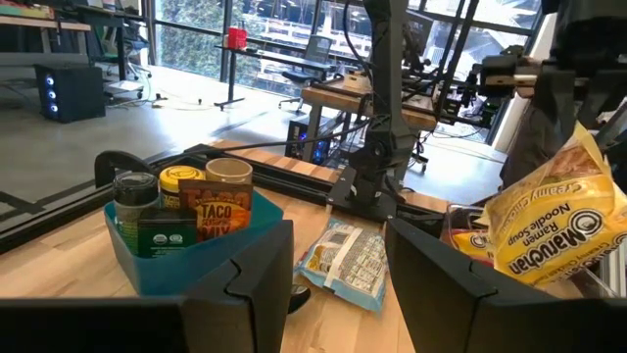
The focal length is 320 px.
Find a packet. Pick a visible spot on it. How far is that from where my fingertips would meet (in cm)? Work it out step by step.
Where the fingertips would meet: pixel (344, 235), depth ≈ 11.0 cm
Packet: pixel (343, 264), depth ≈ 38.9 cm
Forward = object depth − fingertip depth = 38.9 − 11.0 = 27.9 cm
Right of the fingertips ≈ 2.4 cm
Down from the fingertips ≈ 8.5 cm
Total distance = √(forward² + right² + down²) = √(27.9² + 2.4² + 8.5²) = 29.3 cm
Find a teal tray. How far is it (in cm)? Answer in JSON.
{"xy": [162, 276], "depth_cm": 31.8}
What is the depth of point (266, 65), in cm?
482.6
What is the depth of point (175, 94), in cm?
455.5
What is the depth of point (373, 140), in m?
0.528
